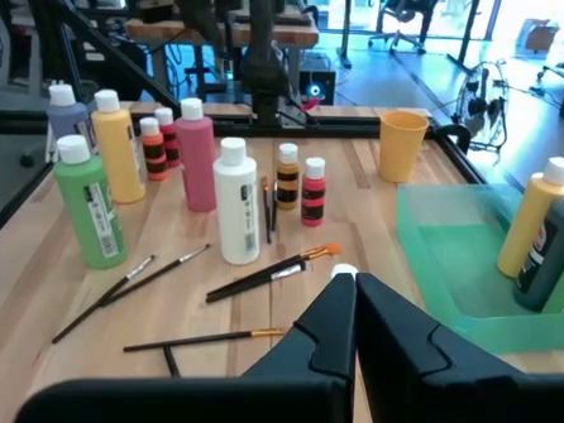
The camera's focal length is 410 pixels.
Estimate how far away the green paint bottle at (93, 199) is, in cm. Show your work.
True size ≈ 4.7 cm
Edge pixels: (66, 207), (109, 195)
Size in the image = √((109 − 66)² + (207 − 195)²) = 45 px
Depth = focal length × true size / size in the image = 410 × 4.7 / 45 = 42.8 cm
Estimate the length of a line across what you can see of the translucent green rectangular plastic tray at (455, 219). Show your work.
True size ≈ 27.5 cm
Edge pixels: (411, 185), (563, 347)
Size in the image = √((563 − 411)² + (347 − 185)²) = 222 px
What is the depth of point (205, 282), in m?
0.498
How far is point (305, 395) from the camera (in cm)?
3.4
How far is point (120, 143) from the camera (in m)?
0.566
